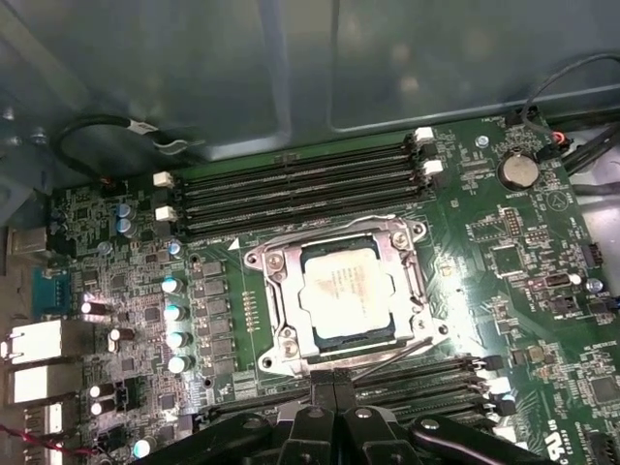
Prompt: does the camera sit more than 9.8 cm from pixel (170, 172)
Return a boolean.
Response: true

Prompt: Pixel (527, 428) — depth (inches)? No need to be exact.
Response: 8 in

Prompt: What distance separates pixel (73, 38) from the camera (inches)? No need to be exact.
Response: 5 in

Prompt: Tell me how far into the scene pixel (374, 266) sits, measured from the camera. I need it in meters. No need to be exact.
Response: 0.20 m

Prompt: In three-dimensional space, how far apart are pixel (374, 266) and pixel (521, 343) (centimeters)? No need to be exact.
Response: 9 cm

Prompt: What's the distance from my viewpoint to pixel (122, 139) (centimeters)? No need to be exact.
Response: 19 cm

